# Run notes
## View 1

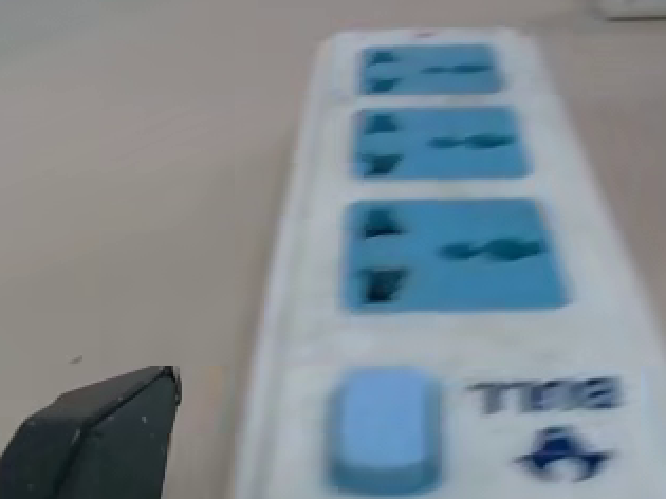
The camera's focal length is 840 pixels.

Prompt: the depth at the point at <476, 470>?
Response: 9.0 cm.

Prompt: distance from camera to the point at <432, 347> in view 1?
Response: 10.9 cm.

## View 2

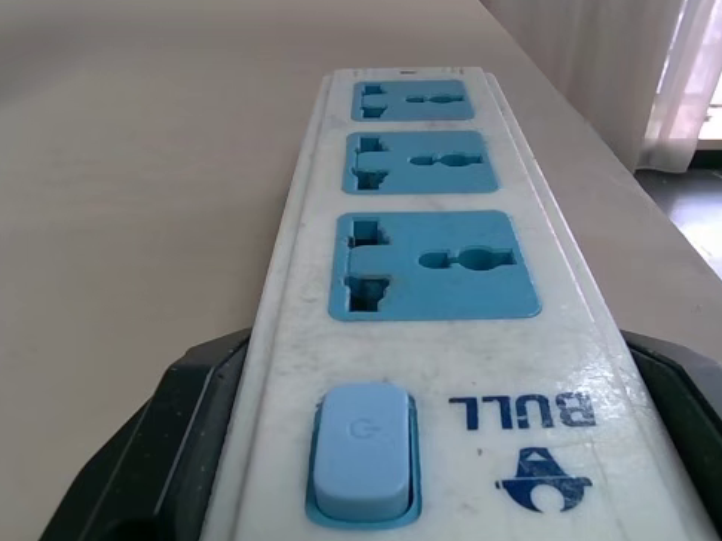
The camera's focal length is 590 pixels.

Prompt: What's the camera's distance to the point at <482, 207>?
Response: 11.8 cm.

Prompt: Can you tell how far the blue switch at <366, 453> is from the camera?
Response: 6.5 cm.

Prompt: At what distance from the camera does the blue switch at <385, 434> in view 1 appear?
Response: 9.3 cm.

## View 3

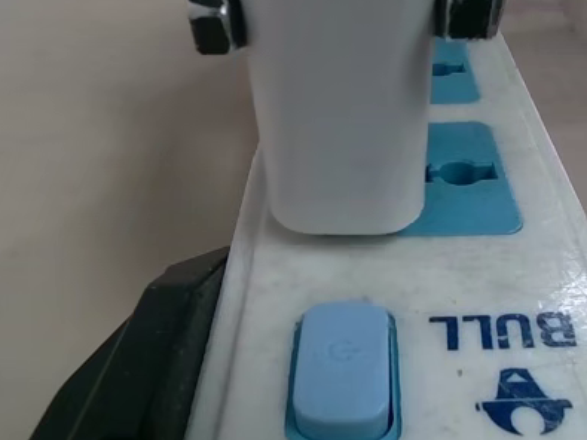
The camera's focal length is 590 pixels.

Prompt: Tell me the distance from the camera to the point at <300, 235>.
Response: 9.1 cm.

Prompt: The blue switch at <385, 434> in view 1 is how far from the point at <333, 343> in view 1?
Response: 2.0 cm.

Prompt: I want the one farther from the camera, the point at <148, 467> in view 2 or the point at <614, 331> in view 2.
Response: The point at <614, 331> in view 2.

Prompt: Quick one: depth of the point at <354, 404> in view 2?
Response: 7.1 cm.

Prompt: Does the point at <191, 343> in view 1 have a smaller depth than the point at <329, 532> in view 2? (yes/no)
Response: No.

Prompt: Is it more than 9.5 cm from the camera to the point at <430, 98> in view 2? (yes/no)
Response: Yes.

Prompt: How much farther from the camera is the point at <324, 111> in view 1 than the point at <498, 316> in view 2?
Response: 9.4 cm.

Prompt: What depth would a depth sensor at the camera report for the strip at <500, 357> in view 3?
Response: 7.1 cm.

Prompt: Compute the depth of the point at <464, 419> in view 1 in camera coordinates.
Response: 9.7 cm.

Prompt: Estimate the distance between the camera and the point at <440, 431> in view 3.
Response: 6.6 cm.

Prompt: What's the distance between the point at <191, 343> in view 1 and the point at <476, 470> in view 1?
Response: 8.9 cm.

